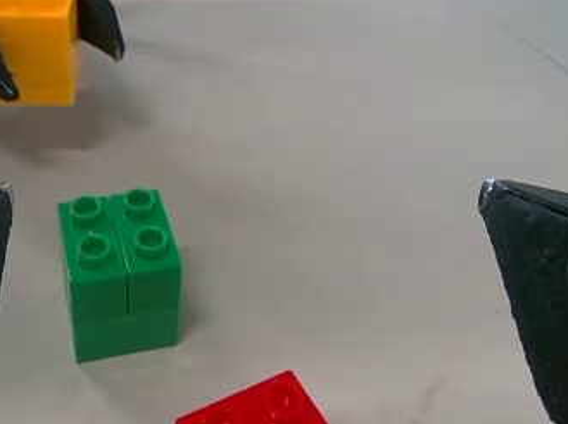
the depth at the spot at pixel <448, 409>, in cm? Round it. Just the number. 20
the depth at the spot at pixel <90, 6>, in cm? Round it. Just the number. 25
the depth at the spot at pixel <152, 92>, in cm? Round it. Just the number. 29
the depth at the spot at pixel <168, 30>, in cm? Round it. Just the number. 33
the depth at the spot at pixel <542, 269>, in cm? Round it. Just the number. 9
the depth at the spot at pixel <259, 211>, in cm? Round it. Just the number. 25
